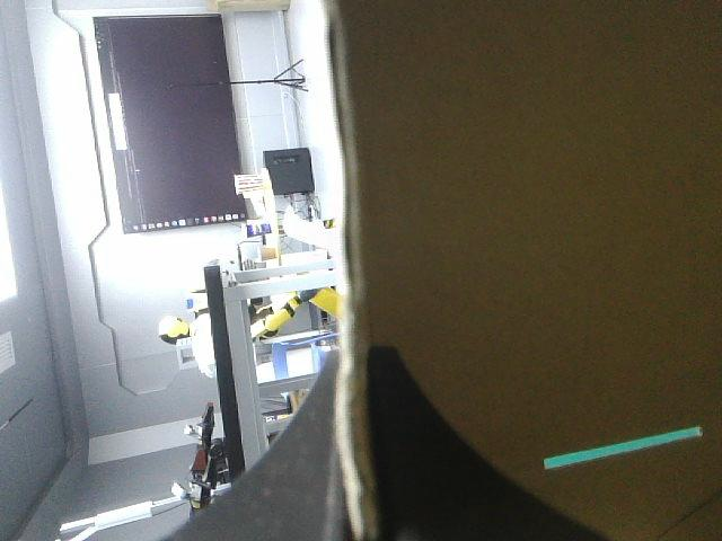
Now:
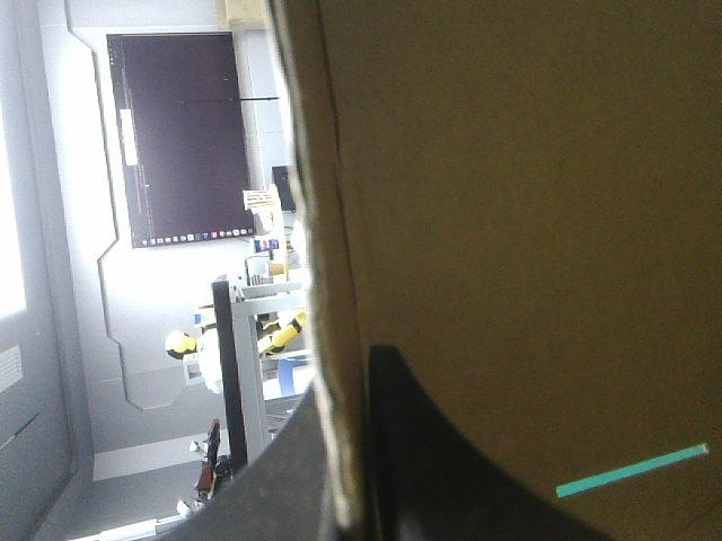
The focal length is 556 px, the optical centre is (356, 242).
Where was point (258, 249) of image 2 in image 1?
[251, 234]
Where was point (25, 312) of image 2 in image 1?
[16, 299]
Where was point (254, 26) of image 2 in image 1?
[244, 8]
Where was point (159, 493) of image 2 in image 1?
[154, 475]
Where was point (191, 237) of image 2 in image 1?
[182, 222]
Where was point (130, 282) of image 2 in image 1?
[121, 267]
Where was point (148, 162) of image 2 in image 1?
[138, 147]
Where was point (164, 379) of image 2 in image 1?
[157, 363]
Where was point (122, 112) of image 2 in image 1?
[110, 96]
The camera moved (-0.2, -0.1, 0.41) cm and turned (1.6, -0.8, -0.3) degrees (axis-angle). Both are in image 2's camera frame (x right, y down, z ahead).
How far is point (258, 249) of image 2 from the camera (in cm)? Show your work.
Same point in image 1: (251, 234)
Lens distortion: small
With the camera's turn undone = (251, 234) rotated by (-1.6, 0.8, 0.3) degrees = (259, 249)
Disparity in x = 259 − 258 = 1 px, too small to triangulate
Estimated depth ≈ 436.1 cm
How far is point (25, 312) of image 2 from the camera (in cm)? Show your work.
Same point in image 1: (16, 299)
Lens distortion: small
With the camera's turn undone = (16, 299) rotated by (-1.6, 0.8, 0.3) degrees = (25, 312)
Disparity in x = 25 − 25 = 0 px, too small to triangulate
Estimated depth ≈ 414.7 cm
